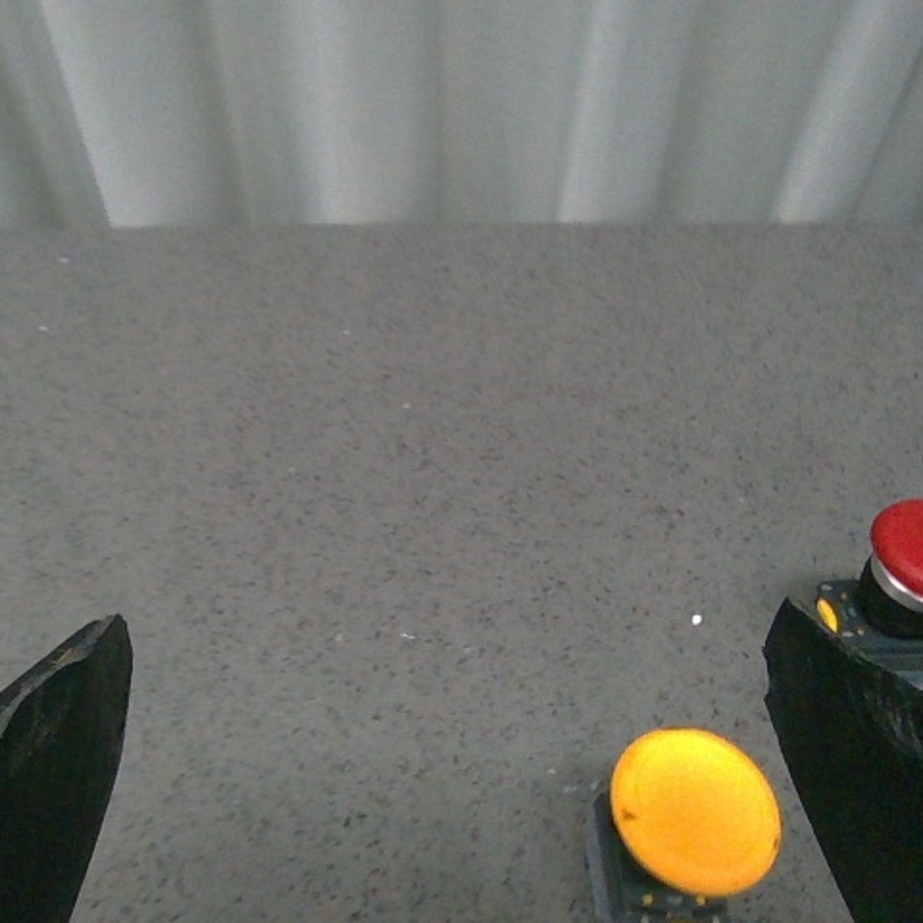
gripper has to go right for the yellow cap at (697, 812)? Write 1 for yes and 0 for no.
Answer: 1
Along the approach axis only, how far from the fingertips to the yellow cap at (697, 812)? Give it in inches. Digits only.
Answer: 1.4
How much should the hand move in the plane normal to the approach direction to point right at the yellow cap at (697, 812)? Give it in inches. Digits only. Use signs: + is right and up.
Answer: 2.7, -3.4
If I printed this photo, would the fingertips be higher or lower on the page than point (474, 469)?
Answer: lower
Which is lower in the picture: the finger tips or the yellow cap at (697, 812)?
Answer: the yellow cap at (697, 812)
